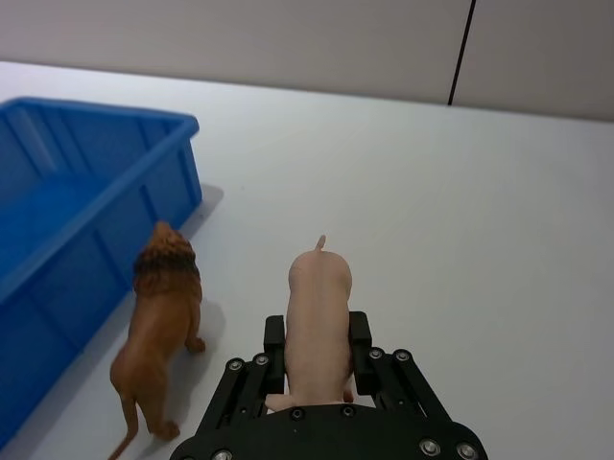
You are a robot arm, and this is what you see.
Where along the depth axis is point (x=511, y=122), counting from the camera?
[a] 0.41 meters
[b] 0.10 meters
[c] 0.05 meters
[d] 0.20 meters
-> [a] 0.41 meters
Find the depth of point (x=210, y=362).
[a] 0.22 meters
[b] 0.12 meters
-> [a] 0.22 meters
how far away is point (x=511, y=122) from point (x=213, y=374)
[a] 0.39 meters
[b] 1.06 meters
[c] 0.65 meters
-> [a] 0.39 meters
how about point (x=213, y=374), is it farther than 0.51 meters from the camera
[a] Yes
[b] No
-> [b] No
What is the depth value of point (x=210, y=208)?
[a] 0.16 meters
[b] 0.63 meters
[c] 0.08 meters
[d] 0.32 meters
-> [d] 0.32 meters
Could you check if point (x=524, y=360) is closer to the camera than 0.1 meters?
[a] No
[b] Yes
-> [a] No
